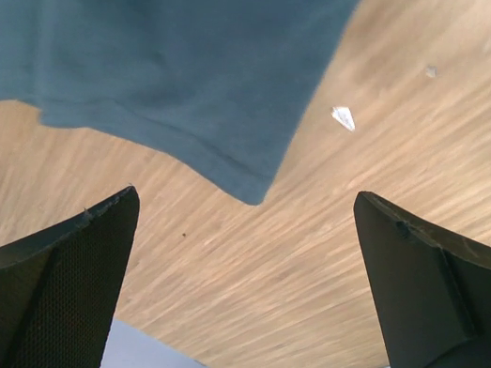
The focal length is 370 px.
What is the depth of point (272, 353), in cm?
37.2
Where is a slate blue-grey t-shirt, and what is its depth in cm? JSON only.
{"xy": [183, 39], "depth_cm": 18.4}
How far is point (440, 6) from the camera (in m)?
0.154
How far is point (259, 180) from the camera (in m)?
0.229
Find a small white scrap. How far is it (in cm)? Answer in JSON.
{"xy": [342, 113], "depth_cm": 19.4}
